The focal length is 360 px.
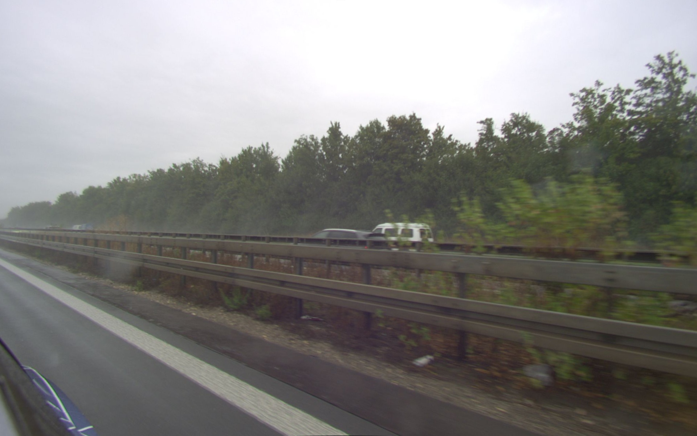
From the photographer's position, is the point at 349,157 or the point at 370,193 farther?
the point at 349,157

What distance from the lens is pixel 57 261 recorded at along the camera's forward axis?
46.7 feet

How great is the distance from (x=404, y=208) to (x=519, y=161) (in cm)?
1055

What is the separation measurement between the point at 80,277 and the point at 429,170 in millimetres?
27492

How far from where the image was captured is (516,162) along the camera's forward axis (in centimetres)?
2925

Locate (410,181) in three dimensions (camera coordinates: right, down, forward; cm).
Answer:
(625, -320, 3361)

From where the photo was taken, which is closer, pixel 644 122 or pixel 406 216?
pixel 644 122

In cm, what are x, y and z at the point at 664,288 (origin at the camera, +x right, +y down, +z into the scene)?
(249, 54, 281)

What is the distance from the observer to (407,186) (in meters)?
37.3

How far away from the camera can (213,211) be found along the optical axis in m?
54.9

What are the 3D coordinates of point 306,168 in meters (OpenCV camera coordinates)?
(-4.83, -6.27, 47.98)

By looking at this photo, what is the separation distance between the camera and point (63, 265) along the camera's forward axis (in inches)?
538

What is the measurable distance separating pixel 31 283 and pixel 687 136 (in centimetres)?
3227

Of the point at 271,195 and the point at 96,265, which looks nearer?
the point at 96,265

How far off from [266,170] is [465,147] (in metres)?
30.2

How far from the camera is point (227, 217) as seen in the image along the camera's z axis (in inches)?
1939

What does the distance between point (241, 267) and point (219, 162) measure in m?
57.5

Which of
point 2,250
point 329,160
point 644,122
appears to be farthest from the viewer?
point 329,160

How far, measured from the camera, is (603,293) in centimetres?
309

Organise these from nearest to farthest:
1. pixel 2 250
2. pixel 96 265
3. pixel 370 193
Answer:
pixel 96 265 → pixel 2 250 → pixel 370 193

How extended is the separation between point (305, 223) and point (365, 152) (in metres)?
10.4

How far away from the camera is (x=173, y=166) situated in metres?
70.8

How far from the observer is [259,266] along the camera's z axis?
9971mm
